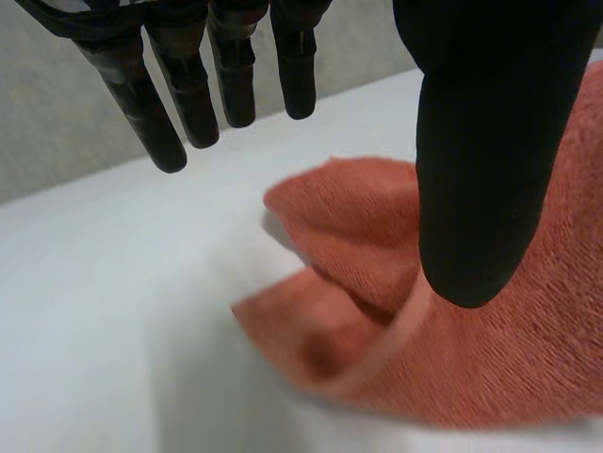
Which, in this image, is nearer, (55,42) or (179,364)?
(179,364)

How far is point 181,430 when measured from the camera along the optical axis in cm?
24.0

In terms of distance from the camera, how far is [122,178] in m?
0.597

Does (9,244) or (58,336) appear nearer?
(58,336)

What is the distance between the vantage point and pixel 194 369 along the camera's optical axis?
27.5cm

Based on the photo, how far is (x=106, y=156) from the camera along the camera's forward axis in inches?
25.95

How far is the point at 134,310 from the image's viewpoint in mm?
323

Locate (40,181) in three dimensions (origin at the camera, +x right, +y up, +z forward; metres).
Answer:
(-0.449, 0.082, 0.629)

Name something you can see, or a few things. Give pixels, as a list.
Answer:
- cloth (377,284)

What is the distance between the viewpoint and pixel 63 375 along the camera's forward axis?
0.924ft

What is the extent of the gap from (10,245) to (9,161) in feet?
0.747

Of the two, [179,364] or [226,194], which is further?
[226,194]

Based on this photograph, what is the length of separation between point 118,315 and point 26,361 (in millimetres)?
72

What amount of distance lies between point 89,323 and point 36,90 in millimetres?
464

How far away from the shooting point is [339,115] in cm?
69.1

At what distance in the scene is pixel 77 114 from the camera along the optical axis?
0.615 metres

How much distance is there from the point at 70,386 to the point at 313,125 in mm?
532

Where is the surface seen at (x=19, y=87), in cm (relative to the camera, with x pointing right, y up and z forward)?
(-43.9, 22.0, 56.8)
